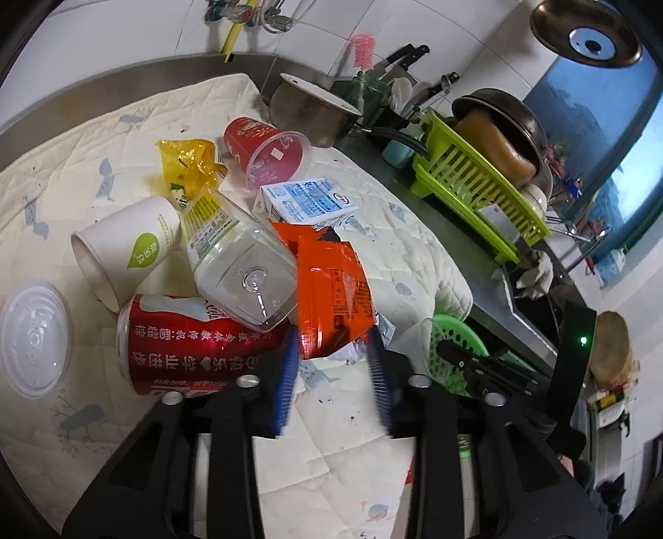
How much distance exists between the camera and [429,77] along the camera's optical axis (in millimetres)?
570

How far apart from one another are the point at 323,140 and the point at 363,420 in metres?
0.446

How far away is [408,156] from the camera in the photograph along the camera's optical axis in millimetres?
573

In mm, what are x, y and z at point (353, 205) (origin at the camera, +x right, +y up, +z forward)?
(23, 75, 301)

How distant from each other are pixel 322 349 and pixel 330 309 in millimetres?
20

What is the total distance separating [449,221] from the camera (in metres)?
0.567

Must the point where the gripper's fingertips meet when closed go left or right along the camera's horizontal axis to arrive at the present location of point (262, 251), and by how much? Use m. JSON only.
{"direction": "left", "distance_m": 0.032}

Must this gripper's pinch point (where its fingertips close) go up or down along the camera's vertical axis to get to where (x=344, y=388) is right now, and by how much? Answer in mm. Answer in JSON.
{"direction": "down", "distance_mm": 71}

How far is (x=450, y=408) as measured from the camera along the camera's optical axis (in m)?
0.062

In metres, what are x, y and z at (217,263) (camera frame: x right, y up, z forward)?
(-0.052, 0.002, 0.106)

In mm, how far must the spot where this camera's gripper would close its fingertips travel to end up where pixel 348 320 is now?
11

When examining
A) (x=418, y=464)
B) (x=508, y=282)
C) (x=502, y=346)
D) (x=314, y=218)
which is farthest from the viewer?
(x=508, y=282)

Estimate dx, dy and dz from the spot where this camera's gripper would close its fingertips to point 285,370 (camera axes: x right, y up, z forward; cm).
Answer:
(-1.7, -0.2, -4.4)

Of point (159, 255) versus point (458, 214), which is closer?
point (159, 255)

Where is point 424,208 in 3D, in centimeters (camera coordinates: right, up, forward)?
(20.2, 13.3, 53.4)

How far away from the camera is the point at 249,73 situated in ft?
1.358

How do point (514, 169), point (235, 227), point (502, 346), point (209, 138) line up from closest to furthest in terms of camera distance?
point (235, 227) → point (209, 138) → point (514, 169) → point (502, 346)

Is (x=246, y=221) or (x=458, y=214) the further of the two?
(x=458, y=214)

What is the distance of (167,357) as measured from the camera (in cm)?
10.6

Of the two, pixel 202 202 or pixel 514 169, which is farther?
pixel 514 169

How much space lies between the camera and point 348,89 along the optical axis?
51.7cm

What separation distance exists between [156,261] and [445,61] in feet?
2.751

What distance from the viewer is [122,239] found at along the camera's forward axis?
127mm

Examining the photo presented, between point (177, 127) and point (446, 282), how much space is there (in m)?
0.510

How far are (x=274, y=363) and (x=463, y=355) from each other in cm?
19.5

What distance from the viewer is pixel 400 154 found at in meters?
0.571

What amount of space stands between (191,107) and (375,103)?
440mm
